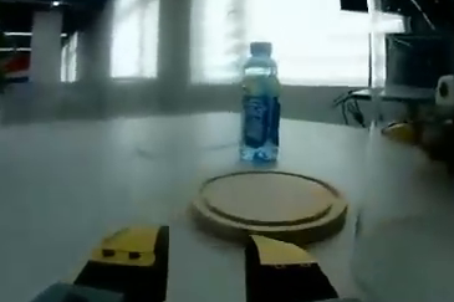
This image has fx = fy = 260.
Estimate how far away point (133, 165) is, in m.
0.426
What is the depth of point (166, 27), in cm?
271.2
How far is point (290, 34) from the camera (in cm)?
159.3
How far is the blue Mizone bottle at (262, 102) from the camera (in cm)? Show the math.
Actual span ~ 6.2 cm
Edge pixels: (243, 102), (279, 102)
Apparent span = 279 - 243 = 36 px
Depth = focal length * actual span / apparent span = 260 * 6.2 / 36 = 44.8 cm
